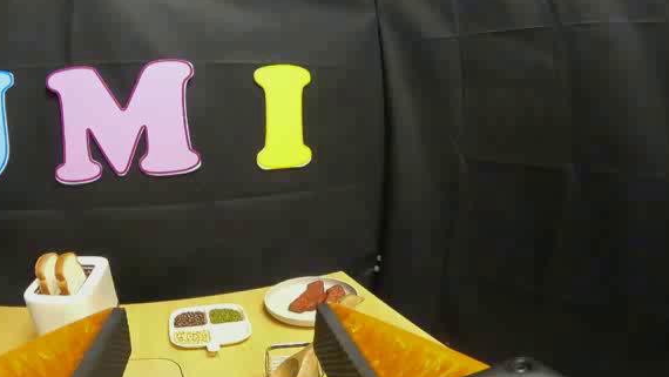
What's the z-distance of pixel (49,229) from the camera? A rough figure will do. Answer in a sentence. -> The z-distance from the camera to pixel (49,229) is 0.70 m.
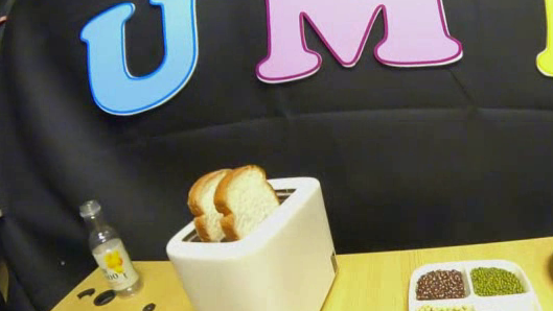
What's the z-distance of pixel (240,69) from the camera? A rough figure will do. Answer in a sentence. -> The z-distance from the camera to pixel (240,69) is 0.60 m.
